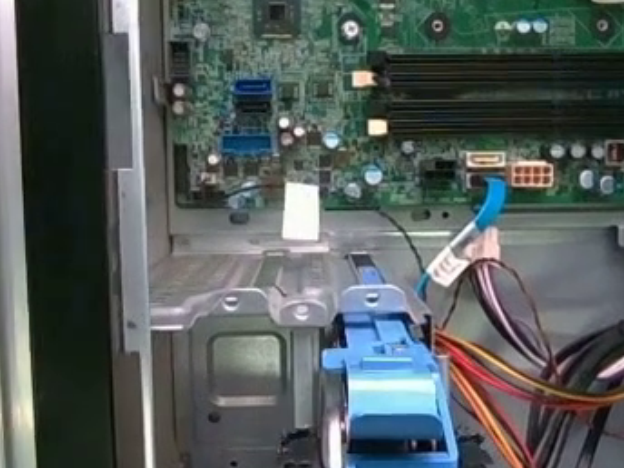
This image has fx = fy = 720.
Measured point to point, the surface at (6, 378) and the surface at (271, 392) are 0.130 m apart.
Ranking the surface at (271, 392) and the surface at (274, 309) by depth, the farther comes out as the surface at (271, 392).
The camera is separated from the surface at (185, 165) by 0.327 m.
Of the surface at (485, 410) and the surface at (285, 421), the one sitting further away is the surface at (285, 421).
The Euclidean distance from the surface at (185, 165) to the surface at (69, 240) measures 0.160 m.
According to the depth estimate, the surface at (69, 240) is 0.170 m from the camera.
